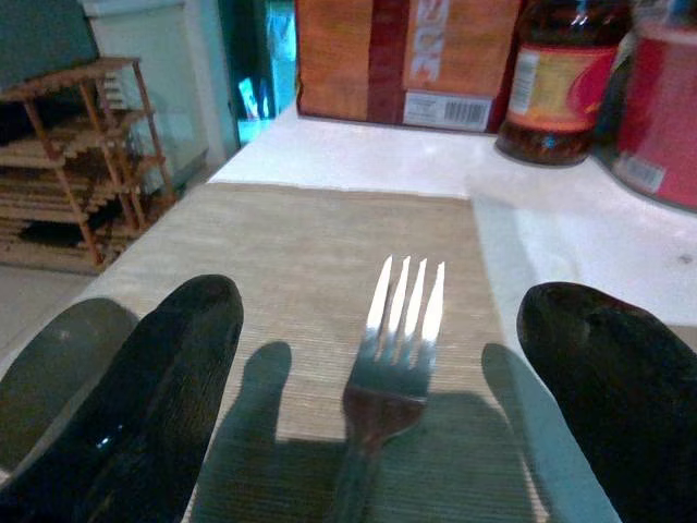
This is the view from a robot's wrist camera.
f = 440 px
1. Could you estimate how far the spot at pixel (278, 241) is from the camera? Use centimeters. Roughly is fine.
21 cm
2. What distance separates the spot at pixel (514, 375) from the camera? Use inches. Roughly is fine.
6 in
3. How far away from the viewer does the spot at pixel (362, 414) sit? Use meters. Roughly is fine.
0.13 m
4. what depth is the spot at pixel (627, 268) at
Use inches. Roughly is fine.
8 in
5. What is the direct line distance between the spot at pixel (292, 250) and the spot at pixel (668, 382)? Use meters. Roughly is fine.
0.16 m
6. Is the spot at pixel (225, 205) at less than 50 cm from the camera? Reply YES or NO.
YES
